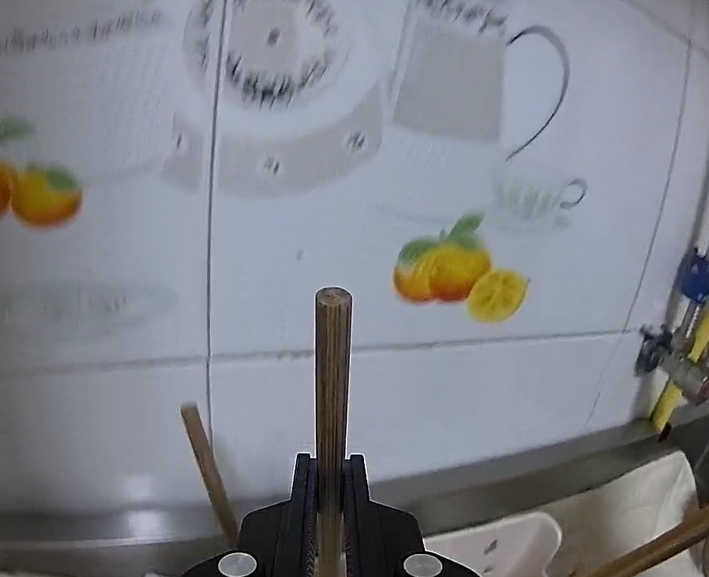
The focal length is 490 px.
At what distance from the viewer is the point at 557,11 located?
0.771 feet

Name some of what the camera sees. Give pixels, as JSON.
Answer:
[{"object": "wooden chopstick", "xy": [332, 374]}]

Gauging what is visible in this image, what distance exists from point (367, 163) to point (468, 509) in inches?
10.49

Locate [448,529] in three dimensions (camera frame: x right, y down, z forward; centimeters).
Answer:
(7.5, 18.4, 33.9)

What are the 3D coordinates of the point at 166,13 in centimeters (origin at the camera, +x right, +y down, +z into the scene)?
(-7.8, -12.1, 17.5)

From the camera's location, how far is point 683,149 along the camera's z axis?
0.313 metres

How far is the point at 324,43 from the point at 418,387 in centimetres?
21.1

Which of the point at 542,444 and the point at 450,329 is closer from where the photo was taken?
the point at 450,329

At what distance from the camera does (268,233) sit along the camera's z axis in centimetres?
23.2

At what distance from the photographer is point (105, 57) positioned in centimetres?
17.2

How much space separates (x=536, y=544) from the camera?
0.270m

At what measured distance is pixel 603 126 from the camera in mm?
277

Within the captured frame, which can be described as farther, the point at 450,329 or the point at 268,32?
the point at 450,329

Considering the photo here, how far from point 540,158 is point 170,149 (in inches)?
8.04

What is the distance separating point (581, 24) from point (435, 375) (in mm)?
245

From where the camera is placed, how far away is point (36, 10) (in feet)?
0.494

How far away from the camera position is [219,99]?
19.9 cm

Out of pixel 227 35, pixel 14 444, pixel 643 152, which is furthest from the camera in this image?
pixel 643 152
